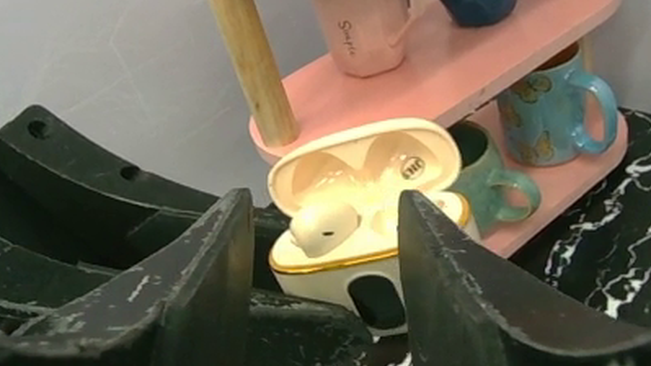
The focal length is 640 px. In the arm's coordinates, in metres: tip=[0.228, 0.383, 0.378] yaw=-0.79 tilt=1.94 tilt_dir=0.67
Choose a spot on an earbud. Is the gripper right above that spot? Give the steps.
Earbud: at (318, 227)
Where the gripper would land: below the picture
Gap right in the picture ~ -0.003 m
Gap up in the picture ~ 0.004 m
Picture right, in the arm's axes = (cos(yaw), sin(yaw)) = (cos(-0.79), sin(-0.79)) = (0.704, -0.710)
Picture up, in the arm's axes = (-sin(yaw), cos(yaw)) = (0.710, 0.704)
Move = gap right * picture right + gap up * picture up = -0.003 * (0.704, -0.710) + 0.004 * (0.710, 0.704) = (0.001, 0.005) m
Goal = tip + move = (0.228, 0.383) + (0.001, 0.005) = (0.229, 0.388) m
Length of the move = sqrt(0.001**2 + 0.005**2) = 0.005 m
Lined up (within 0.02 m)? 0.005 < 0.02, so yes
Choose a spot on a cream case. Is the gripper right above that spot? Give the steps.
Cream case: at (338, 187)
Where the gripper would land: below the picture
Gap right in the picture ~ 0.003 m
Gap up in the picture ~ 0.018 m
Picture right, in the arm's axes = (cos(yaw), sin(yaw)) = (cos(-0.79), sin(-0.79)) = (0.704, -0.710)
Picture up, in the arm's axes = (-sin(yaw), cos(yaw)) = (0.710, 0.704)
Move = gap right * picture right + gap up * picture up = 0.003 * (0.704, -0.710) + 0.018 * (0.710, 0.704) = (0.015, 0.011) m
Goal = tip + move = (0.228, 0.383) + (0.015, 0.011) = (0.243, 0.394) m
Length of the move = sqrt(0.015**2 + 0.011**2) = 0.019 m
Lined up (within 0.02 m)? 0.019 < 0.02, so yes
